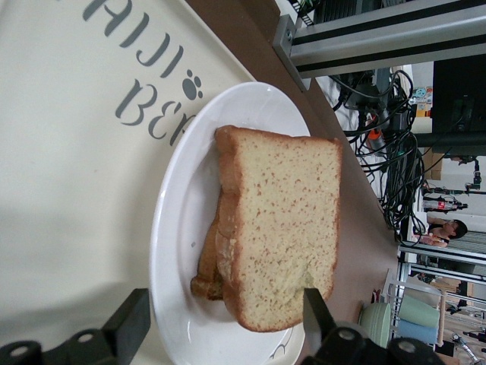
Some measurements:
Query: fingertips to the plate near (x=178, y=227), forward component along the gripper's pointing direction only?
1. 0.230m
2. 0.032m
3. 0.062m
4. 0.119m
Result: 2
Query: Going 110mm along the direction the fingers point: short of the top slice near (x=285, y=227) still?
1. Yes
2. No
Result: 2
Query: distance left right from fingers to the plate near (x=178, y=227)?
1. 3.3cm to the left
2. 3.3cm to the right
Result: 1
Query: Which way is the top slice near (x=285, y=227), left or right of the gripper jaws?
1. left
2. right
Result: 2
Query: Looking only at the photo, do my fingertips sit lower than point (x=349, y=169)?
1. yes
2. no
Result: 1
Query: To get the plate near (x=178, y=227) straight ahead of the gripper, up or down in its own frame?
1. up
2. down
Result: 1
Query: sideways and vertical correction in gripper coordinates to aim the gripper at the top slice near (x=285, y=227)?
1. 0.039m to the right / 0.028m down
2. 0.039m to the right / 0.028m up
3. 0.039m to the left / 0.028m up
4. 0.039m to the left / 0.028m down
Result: 2
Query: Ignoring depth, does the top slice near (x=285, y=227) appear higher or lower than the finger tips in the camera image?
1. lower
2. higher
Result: 2
